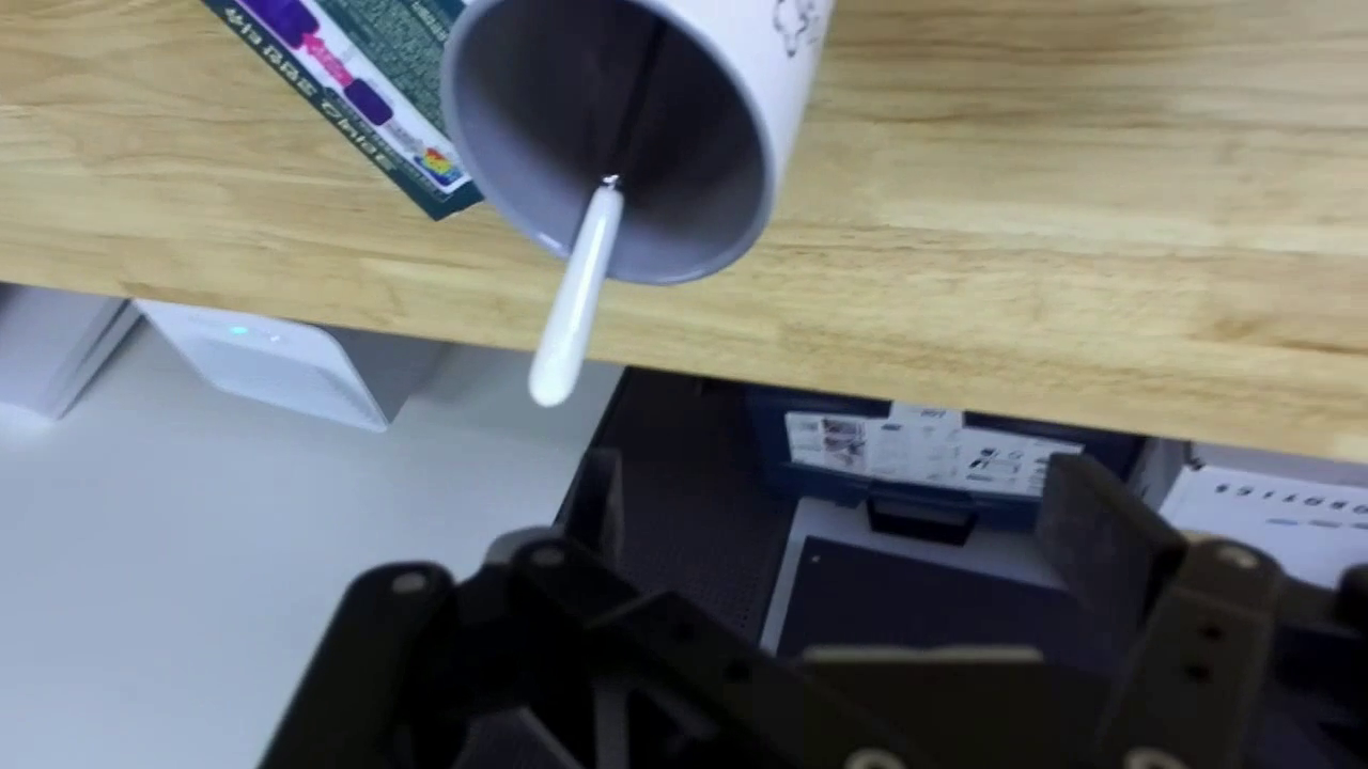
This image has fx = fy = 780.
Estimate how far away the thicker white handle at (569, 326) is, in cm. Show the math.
True size ≈ 6.2 cm
Edge pixels: (542, 405), (617, 191)
Size in the image = √((617 - 542)² + (405 - 191)²) = 227 px
Depth = focal length × true size / size in the image = 780 × 6.2 / 227 = 21.3 cm
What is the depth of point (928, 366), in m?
0.40
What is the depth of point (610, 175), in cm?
22.9
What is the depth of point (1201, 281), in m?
0.31
